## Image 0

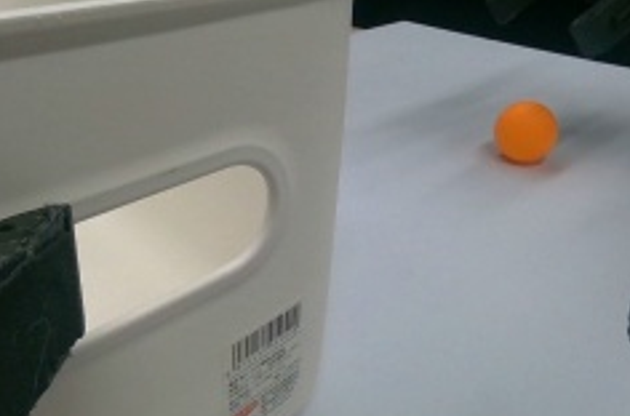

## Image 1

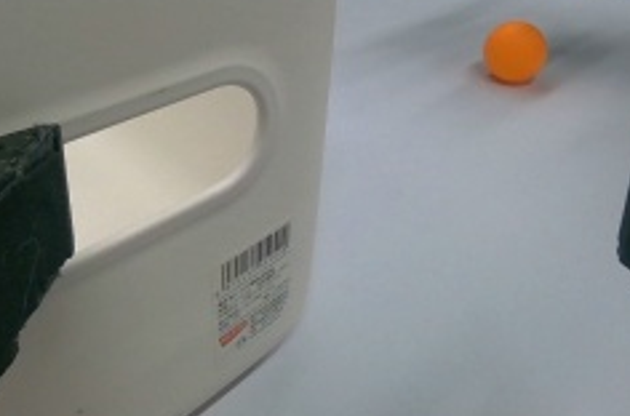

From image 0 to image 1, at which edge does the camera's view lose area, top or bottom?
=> Top
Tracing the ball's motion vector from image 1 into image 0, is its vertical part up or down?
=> Down
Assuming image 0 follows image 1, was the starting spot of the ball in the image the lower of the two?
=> No
